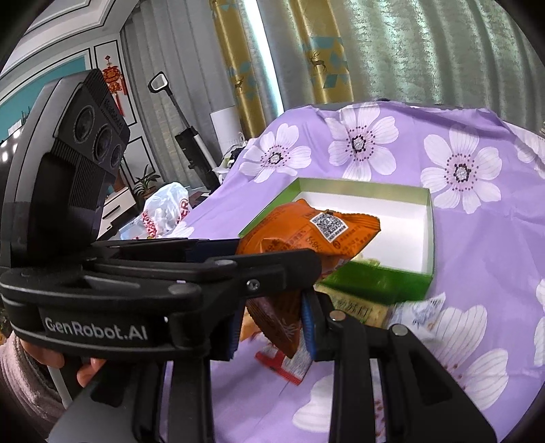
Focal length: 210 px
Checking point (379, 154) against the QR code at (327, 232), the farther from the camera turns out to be point (379, 154).
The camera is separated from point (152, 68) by 130 cm.
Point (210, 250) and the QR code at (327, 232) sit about 7 cm from each other.
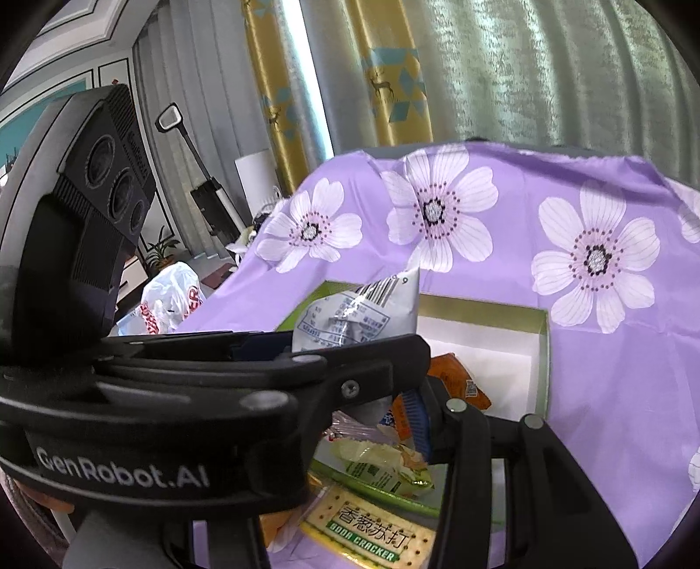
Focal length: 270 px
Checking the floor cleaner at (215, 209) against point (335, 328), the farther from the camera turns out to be the floor cleaner at (215, 209).
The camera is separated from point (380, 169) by 44 cm.
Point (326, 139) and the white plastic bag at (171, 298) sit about 79 cm from each other.
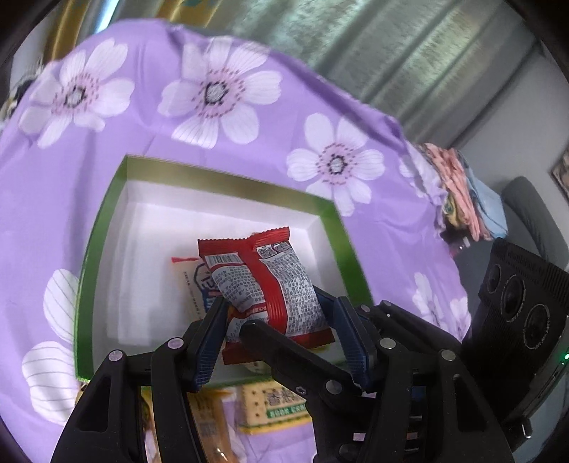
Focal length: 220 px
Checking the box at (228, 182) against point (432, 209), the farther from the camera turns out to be point (432, 209).
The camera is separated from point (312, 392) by 7 cm.
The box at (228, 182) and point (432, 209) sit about 62 cm from each other.
